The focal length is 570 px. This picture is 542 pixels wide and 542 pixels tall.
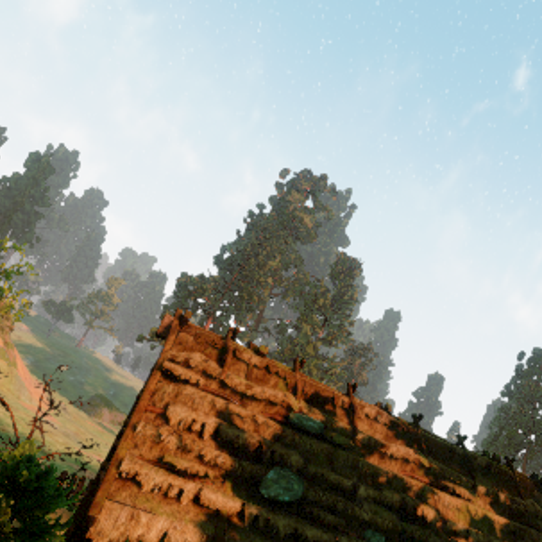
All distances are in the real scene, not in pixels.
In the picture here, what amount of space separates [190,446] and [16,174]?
85.0 m

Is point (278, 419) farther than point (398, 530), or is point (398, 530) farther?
point (278, 419)

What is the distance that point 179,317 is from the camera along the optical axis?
15.3m

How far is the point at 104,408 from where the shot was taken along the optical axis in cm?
7195

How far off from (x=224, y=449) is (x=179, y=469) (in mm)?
1393

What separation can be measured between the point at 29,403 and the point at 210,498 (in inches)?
1914

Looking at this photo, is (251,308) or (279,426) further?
(251,308)

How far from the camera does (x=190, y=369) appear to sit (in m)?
13.8

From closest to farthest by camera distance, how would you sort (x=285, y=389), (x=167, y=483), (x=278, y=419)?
(x=167, y=483) < (x=278, y=419) < (x=285, y=389)

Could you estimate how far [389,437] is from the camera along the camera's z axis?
15.2m

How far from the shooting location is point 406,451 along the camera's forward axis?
1472 centimetres

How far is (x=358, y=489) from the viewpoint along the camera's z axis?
12.6 metres

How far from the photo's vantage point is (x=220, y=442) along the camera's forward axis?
12.3 m

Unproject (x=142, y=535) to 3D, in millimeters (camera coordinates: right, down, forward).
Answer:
(-2103, 4476, 9770)

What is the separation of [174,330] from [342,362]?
62.8m

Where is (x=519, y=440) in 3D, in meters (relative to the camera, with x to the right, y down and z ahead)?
(26.87, 18.42, 56.69)

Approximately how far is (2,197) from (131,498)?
85050mm

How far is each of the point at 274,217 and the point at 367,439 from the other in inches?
2456

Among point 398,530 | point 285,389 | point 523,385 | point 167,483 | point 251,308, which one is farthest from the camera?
point 251,308

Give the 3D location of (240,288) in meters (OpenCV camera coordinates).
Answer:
(-2.95, 2.31, 66.68)

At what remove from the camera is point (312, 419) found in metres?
13.9

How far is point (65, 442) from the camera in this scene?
46.1m

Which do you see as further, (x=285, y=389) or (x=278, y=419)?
(x=285, y=389)
